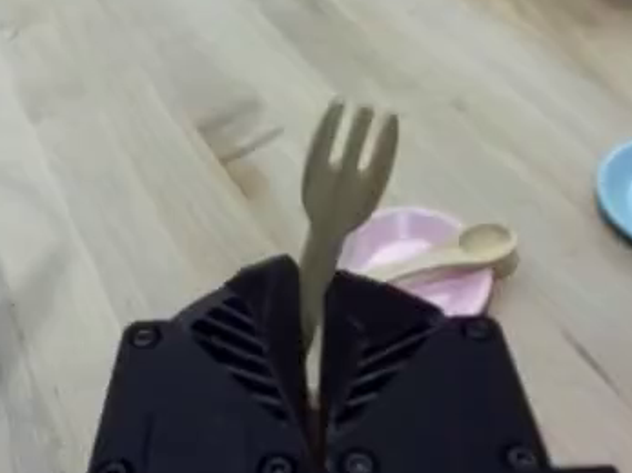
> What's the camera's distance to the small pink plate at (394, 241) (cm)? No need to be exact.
The camera is 35 centimeters from the small pink plate at (394, 241).
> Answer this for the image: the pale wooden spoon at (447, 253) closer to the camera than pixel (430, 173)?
Yes
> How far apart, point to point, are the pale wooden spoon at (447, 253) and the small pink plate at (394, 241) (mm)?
Straight line: 31 millimeters.
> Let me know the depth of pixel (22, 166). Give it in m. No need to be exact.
The depth is 0.42 meters.
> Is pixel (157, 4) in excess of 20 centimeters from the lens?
Yes
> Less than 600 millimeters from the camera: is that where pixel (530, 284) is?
Yes
